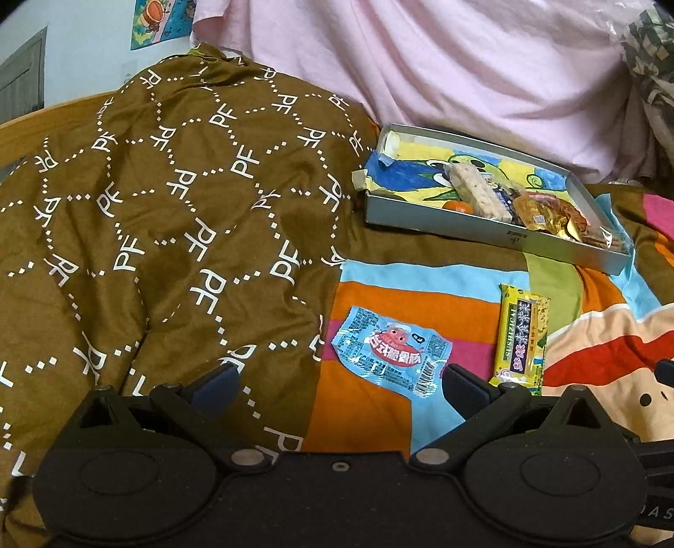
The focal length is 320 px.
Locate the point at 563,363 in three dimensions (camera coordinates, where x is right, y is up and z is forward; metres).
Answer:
(0.221, -0.073, 0.249)

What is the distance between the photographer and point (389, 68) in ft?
1.390

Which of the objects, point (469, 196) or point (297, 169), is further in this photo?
point (469, 196)

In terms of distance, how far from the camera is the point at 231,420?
173 mm

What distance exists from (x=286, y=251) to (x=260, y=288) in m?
0.038

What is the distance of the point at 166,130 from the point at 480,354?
1.289 feet

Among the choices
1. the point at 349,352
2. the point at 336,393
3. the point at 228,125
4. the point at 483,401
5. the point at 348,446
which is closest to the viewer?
the point at 483,401

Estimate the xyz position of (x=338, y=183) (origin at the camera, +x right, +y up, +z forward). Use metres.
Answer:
(-0.002, 0.108, 0.306)

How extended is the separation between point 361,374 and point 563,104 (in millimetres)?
583

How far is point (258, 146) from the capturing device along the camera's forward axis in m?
0.301

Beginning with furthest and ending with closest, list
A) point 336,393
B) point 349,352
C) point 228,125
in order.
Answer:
point 228,125 > point 349,352 > point 336,393

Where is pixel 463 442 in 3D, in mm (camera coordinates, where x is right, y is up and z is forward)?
(29, -36, 65)

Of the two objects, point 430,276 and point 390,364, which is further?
point 430,276

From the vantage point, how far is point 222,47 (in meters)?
0.467

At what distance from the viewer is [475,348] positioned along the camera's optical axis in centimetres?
25.6

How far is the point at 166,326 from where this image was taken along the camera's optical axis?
20.6cm

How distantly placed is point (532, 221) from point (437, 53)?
352 millimetres

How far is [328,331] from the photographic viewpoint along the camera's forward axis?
258 mm

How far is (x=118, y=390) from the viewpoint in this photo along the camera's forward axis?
0.530 feet

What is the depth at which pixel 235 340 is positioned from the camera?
0.214 metres

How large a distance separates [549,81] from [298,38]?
45.2cm

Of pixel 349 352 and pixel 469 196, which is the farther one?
pixel 469 196

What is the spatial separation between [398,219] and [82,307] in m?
0.301
